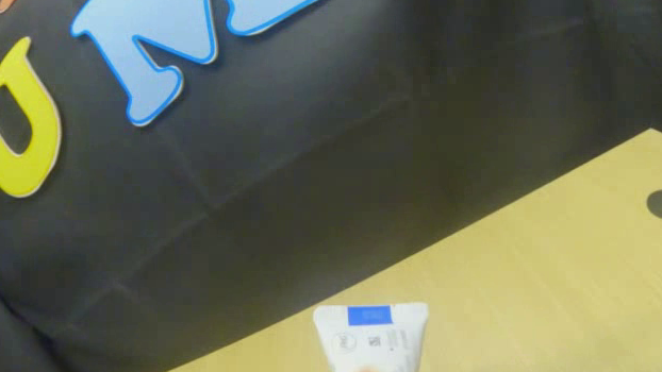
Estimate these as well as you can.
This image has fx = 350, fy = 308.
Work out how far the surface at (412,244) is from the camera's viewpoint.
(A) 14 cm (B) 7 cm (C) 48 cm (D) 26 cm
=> (C)
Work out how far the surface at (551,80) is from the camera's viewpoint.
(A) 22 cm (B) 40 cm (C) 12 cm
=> (B)
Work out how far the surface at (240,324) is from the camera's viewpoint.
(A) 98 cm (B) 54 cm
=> (B)
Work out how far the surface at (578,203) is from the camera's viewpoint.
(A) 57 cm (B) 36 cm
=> (B)
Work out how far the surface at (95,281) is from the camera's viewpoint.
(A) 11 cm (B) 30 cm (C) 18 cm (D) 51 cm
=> (D)
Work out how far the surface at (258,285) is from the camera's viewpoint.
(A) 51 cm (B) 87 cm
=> (A)
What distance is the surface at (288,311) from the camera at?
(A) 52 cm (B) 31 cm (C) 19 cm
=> (A)
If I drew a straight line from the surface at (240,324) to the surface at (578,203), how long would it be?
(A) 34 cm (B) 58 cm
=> (B)
